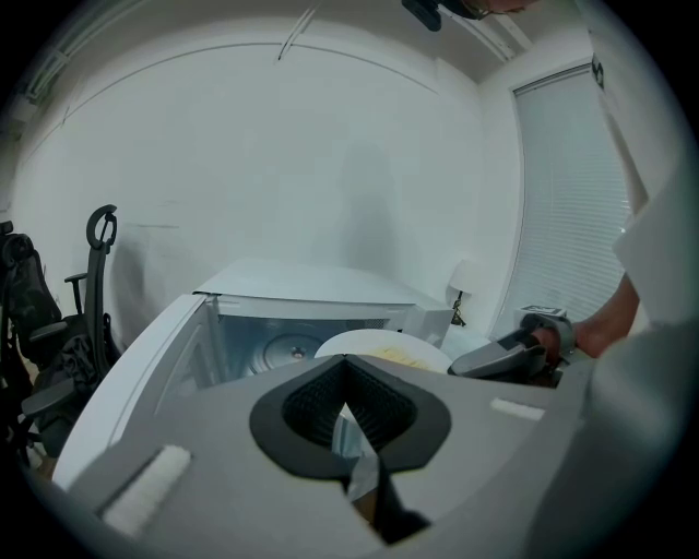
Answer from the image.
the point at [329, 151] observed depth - 0.580 m.
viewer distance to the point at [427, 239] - 0.800 m.
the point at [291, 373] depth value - 0.078 m.
